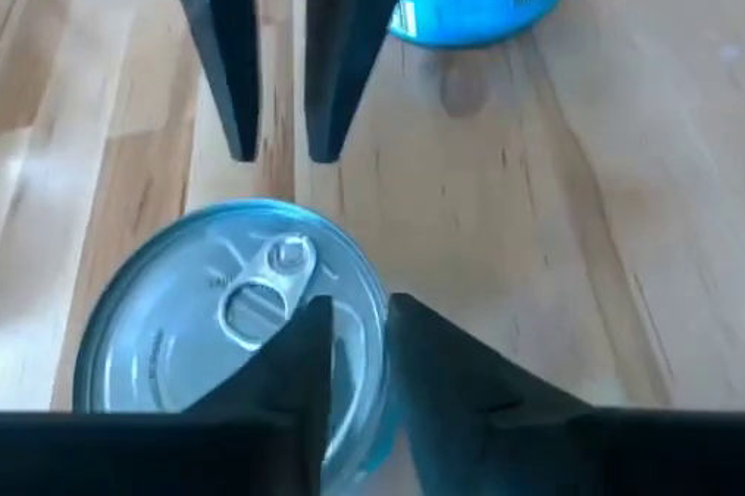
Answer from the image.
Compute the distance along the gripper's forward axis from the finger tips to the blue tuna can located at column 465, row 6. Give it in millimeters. 93 millimeters
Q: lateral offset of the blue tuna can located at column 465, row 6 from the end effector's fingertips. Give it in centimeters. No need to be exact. 4 centimeters right
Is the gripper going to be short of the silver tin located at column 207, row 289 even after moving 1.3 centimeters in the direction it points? yes
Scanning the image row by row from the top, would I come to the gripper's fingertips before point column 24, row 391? yes
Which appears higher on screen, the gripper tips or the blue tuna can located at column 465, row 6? the blue tuna can located at column 465, row 6
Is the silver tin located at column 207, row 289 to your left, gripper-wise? yes
